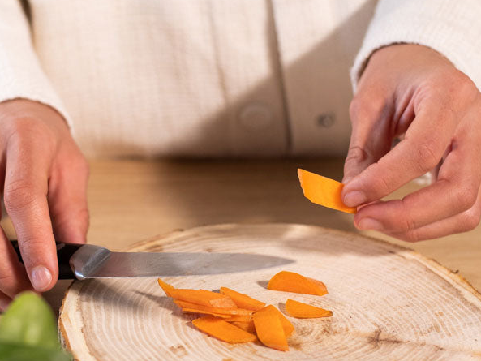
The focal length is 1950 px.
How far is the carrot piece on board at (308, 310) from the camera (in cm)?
93.2
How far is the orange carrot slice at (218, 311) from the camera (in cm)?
92.1
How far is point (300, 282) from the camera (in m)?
0.952
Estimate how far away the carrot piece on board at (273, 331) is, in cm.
91.1
